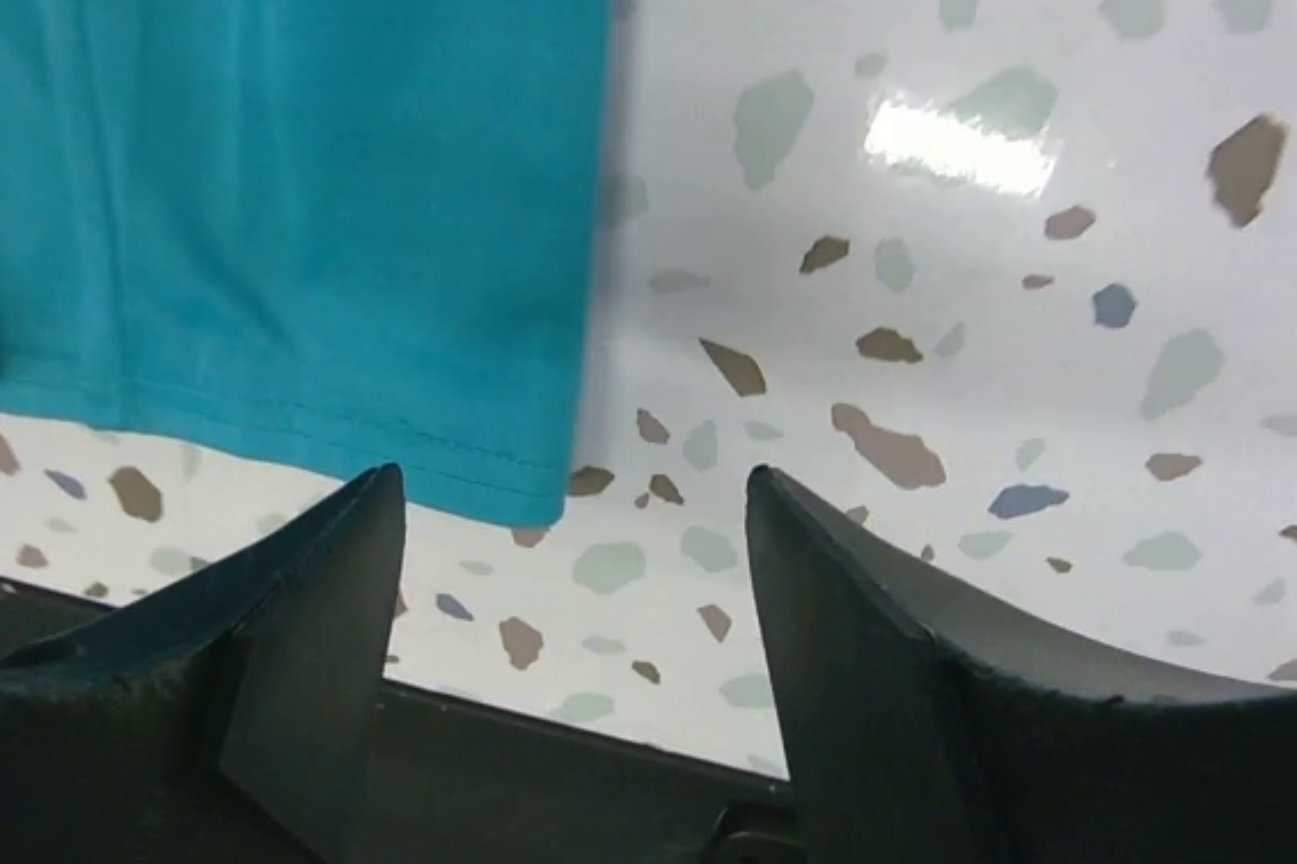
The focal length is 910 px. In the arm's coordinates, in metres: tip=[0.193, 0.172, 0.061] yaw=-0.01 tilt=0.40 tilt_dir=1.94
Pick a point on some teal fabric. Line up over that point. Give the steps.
Teal fabric: at (221, 101)
Where the gripper would land: (613, 346)
Offset right in the picture ≈ -0.077 m
Offset up in the picture ≈ 0.051 m
Picture right, in the arm's axes = (cos(yaw), sin(yaw)) = (cos(-0.01), sin(-0.01)) = (1.000, -0.010)
Picture up, in the arm's axes = (-sin(yaw), cos(yaw)) = (0.010, 1.000)
Move = offset right × picture right + offset up × picture up = -0.077 × (1.000, -0.010) + 0.051 × (0.010, 1.000) = (-0.076, 0.052) m
Target = tip + move = (0.193, 0.172) + (-0.076, 0.052) = (0.117, 0.224) m
Length of the move = √((-0.076)² + 0.052²) = 0.092 m
Lined up already (within 0.02 m)? 0.092 ≥ 0.02, so no
